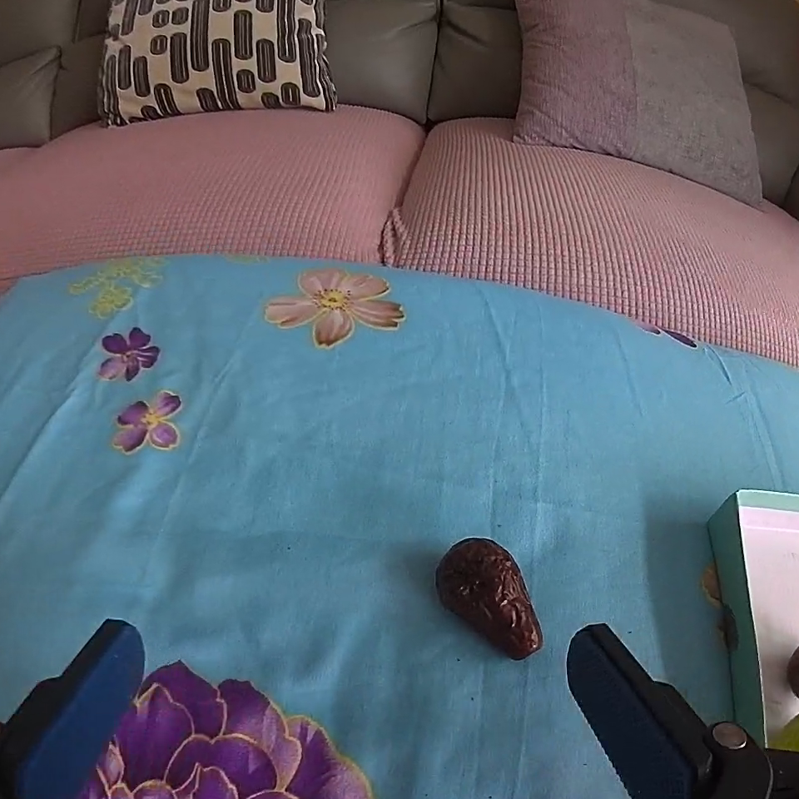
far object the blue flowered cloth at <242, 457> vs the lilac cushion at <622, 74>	lilac cushion
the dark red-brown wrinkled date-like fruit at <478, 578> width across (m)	0.03
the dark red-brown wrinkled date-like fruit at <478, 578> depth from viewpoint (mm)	194
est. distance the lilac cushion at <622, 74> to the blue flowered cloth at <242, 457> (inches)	28
